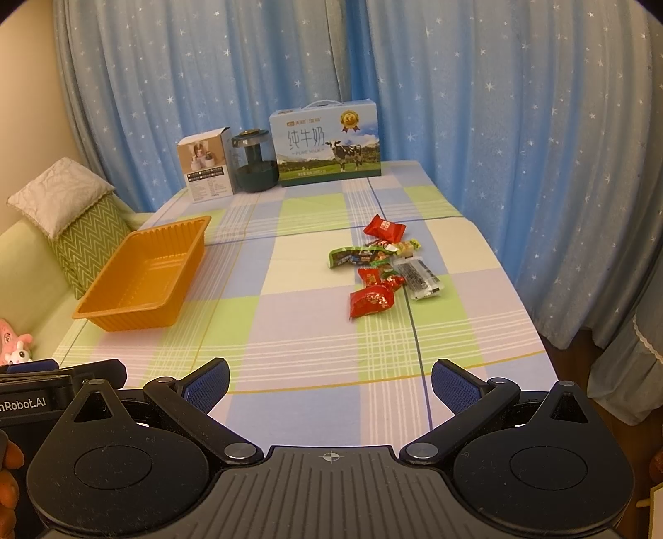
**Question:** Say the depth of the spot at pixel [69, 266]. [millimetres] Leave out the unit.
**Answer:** 1046

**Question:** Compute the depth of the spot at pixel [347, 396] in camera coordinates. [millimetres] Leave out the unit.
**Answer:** 328

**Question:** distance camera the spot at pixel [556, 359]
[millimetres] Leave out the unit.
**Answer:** 1106

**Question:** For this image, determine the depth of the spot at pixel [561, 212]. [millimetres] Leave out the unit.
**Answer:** 896

